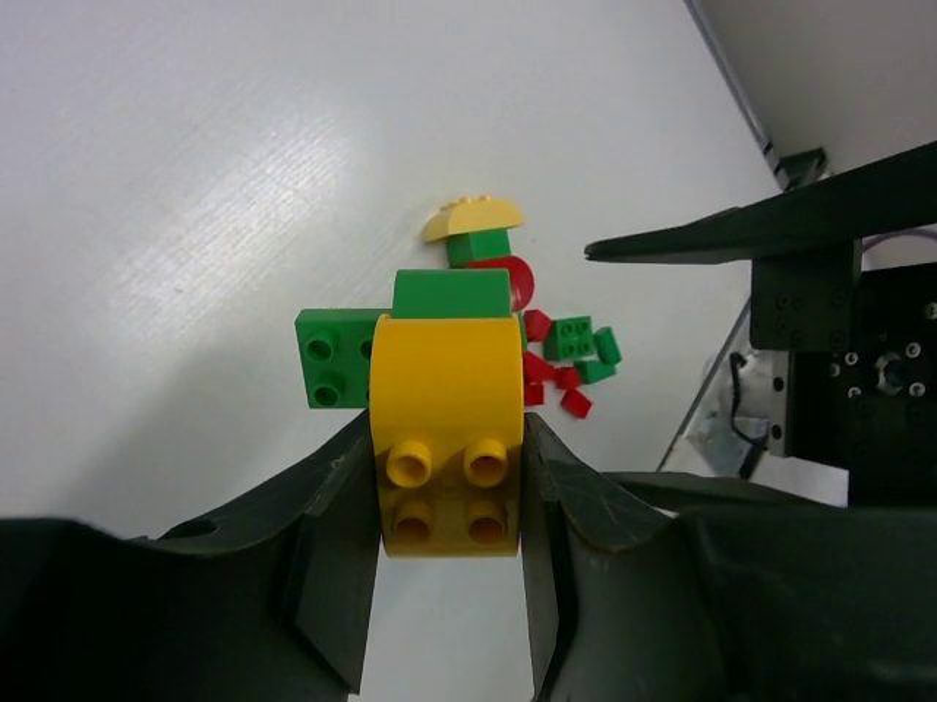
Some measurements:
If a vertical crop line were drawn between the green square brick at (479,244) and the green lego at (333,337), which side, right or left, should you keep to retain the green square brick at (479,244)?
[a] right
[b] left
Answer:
[a]
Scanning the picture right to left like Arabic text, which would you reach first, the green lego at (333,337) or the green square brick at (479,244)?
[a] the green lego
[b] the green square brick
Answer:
[b]
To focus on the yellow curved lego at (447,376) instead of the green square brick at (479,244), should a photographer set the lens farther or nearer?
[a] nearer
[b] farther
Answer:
[a]
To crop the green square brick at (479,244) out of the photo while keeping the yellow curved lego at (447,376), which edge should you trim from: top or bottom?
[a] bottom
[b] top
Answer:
[b]
